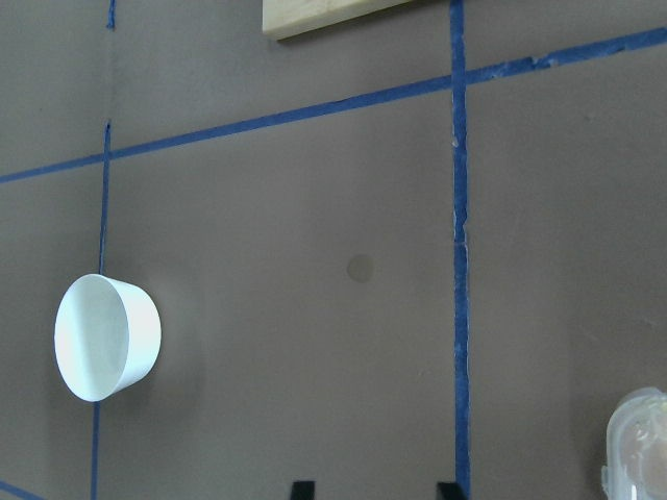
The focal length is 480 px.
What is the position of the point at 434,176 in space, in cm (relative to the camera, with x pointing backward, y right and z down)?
(-34.6, 7.1, -5.2)

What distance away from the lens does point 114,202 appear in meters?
0.531

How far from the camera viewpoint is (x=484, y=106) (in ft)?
1.084

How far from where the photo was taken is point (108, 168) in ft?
1.770

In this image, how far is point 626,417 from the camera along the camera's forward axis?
24.5 cm

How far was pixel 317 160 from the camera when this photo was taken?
39.8 cm

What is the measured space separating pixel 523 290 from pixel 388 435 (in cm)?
14.3

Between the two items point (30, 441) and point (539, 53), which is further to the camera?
point (30, 441)

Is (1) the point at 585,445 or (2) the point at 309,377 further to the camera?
(2) the point at 309,377

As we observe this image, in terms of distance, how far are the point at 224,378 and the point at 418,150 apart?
0.260m

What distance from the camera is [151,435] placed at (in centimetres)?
47.6

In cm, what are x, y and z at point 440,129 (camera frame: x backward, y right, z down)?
(-34.5, 7.6, -8.5)

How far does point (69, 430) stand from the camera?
1.792 ft

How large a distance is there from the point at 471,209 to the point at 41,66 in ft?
1.979

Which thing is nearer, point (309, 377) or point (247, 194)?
point (309, 377)

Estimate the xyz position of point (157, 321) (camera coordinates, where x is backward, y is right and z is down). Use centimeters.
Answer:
(-47.8, -17.5, 7.2)

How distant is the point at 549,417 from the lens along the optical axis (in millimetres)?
298

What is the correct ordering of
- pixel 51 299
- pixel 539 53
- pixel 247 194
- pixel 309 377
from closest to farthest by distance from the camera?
pixel 539 53, pixel 309 377, pixel 247 194, pixel 51 299

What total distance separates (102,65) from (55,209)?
183 mm

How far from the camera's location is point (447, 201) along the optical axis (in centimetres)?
33.9

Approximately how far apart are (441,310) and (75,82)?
0.523 meters

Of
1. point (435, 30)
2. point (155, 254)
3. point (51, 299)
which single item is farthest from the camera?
point (51, 299)

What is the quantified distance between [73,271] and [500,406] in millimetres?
488
